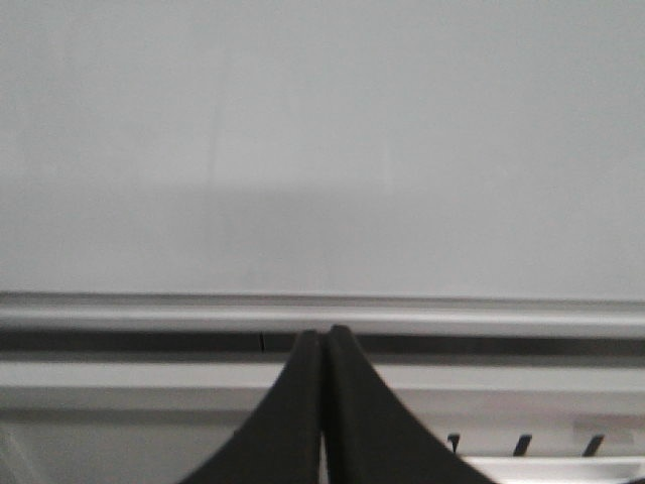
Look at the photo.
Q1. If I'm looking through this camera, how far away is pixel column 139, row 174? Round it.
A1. Its depth is about 0.18 m.

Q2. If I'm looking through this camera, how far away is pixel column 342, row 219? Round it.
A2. Its depth is about 0.20 m.

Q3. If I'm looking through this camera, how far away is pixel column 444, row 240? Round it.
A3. Its depth is about 0.21 m.

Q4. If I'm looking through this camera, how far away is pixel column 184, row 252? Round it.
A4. Its depth is about 0.20 m.

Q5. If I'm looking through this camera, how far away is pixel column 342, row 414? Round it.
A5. Its depth is about 0.08 m.

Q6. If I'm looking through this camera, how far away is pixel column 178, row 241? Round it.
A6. Its depth is about 0.20 m.

